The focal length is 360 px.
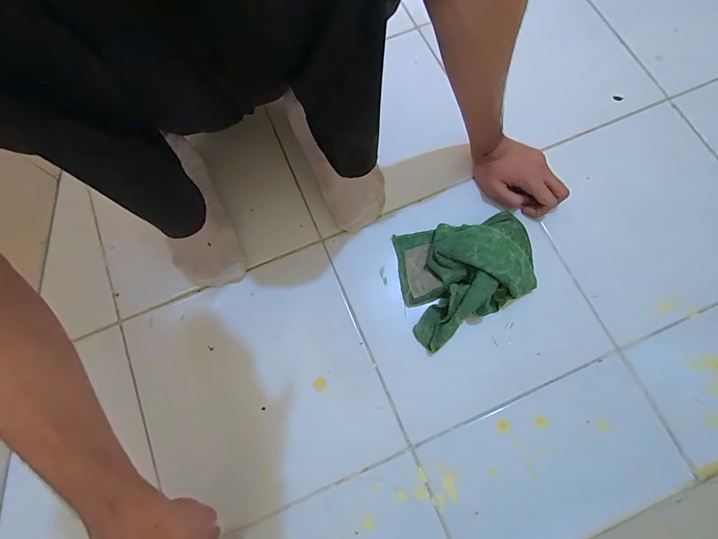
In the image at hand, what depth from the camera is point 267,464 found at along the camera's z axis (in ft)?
1.913

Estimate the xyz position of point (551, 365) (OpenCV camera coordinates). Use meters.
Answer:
(0.246, 0.123, 0.464)

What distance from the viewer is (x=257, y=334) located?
49.3 centimetres

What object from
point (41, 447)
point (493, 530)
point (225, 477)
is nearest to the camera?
point (41, 447)

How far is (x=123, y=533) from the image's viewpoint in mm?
284

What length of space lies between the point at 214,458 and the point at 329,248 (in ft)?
1.247

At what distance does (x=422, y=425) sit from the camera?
45.3 centimetres

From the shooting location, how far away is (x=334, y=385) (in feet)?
1.549

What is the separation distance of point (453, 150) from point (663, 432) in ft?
1.485

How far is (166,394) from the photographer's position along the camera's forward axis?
23.53 inches

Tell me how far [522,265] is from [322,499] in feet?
1.244

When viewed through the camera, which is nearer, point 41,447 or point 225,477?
point 41,447

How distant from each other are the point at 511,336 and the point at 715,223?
0.398 meters

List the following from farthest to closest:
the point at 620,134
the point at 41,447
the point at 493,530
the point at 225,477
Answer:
1. the point at 620,134
2. the point at 225,477
3. the point at 493,530
4. the point at 41,447

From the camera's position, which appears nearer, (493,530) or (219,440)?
(493,530)

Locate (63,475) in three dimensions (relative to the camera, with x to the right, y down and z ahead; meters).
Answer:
(-0.226, 0.157, 0.277)

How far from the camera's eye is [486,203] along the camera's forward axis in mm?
534

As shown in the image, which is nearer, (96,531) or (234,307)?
(96,531)

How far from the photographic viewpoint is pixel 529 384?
0.464 meters

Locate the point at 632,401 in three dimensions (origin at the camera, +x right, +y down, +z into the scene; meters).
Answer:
(0.335, 0.161, 0.445)

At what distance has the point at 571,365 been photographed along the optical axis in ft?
1.522

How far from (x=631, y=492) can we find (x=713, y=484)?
8.4 cm

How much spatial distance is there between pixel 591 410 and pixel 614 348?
84mm
